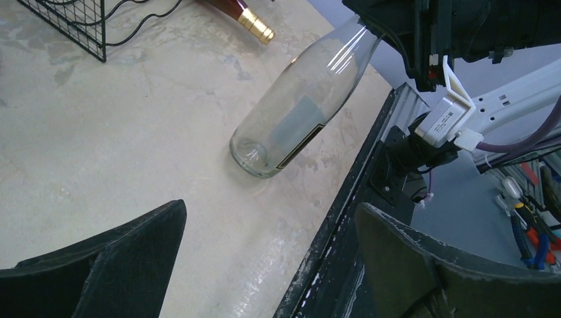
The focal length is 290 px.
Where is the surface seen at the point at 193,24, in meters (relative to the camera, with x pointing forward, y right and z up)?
(0.471, -0.151, 0.224)

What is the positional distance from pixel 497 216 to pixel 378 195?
0.42 m

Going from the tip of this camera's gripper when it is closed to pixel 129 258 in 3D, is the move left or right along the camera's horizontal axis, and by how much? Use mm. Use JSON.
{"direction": "left", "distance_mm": 44}

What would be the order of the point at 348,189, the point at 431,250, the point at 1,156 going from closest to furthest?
1. the point at 431,250
2. the point at 1,156
3. the point at 348,189

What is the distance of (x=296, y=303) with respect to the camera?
35.9 cm

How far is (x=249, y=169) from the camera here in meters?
0.39

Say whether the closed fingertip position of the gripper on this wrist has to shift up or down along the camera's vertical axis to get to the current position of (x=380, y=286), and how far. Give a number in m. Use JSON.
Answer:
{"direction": "down", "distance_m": 0.025}

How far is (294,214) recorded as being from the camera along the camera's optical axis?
0.41 meters

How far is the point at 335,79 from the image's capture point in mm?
303

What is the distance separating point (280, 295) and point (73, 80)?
0.36 m

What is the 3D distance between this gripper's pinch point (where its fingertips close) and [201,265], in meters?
0.21

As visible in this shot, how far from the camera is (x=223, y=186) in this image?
37.7 cm

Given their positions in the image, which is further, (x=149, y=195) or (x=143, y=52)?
(x=143, y=52)

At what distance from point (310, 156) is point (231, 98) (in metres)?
0.16

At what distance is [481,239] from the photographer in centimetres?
62.5

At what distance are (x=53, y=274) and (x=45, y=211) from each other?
27.5cm

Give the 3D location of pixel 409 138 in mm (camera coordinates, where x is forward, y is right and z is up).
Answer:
(527, 232, 41)

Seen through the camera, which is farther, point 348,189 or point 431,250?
point 348,189

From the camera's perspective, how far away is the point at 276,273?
363 mm

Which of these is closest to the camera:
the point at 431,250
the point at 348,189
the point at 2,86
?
the point at 431,250

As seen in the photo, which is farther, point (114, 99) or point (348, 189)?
point (348, 189)

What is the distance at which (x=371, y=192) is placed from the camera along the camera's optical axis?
513mm

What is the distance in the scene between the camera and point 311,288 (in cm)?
37.5

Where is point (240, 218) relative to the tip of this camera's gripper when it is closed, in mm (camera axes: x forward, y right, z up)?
(221, -49, -52)

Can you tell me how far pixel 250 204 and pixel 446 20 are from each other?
0.29m

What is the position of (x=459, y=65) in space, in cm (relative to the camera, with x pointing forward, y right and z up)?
(67.7, 42.0, 22.7)

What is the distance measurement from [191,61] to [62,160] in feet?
0.74
